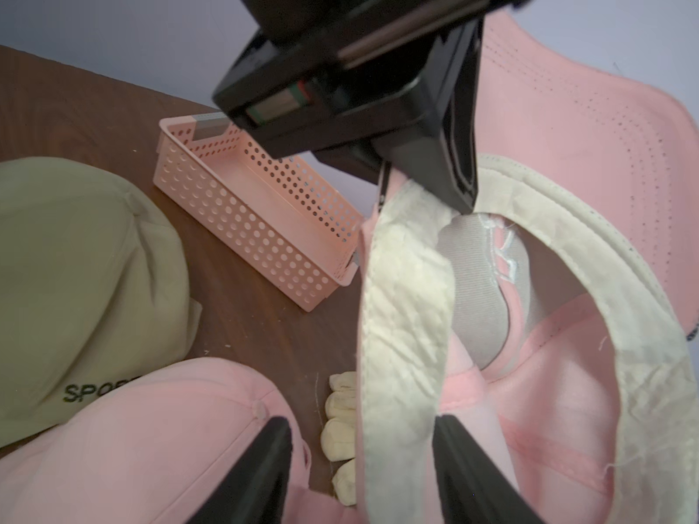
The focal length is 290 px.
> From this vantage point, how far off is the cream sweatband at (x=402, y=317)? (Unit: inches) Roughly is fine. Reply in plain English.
Measured from the camera, the cream sweatband at (x=402, y=317) is 4 inches away.
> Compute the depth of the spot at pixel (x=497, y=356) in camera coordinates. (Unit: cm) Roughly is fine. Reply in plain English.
The camera sees the spot at pixel (x=497, y=356) at a depth of 17 centimeters.
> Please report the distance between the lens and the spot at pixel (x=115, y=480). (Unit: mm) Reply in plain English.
The camera is separated from the spot at pixel (x=115, y=480) by 155 millimeters.
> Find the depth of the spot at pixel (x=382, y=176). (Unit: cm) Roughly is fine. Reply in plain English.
The spot at pixel (x=382, y=176) appears at a camera distance of 11 centimeters.
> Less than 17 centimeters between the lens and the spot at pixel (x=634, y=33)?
No
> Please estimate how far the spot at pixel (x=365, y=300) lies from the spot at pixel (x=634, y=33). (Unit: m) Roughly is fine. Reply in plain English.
The Euclidean distance from the spot at pixel (x=365, y=300) to the spot at pixel (x=634, y=33) measures 0.53 meters.
